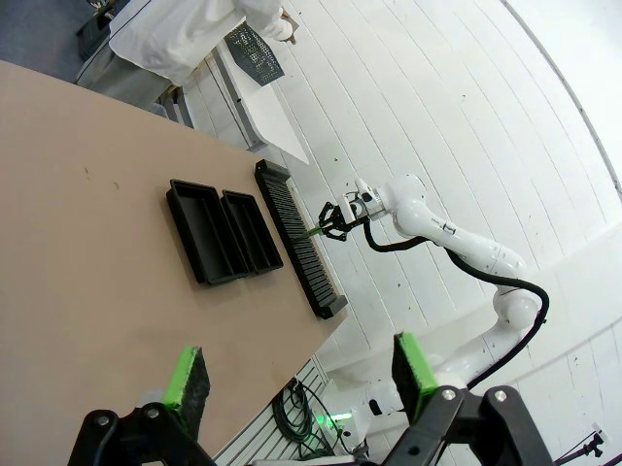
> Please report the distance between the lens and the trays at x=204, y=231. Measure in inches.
The trays at x=204, y=231 is at a depth of 24.7 in.
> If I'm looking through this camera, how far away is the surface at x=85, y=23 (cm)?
The surface at x=85, y=23 lies at roughly 179.6 cm from the camera.
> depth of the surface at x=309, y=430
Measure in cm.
In this image, the depth of the surface at x=309, y=430 is roughly 85.9 cm.
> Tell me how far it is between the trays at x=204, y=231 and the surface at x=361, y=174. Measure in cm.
Measured in 3D, the distance from the trays at x=204, y=231 to the surface at x=361, y=174 is 163.0 cm.
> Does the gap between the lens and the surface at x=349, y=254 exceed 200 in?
no
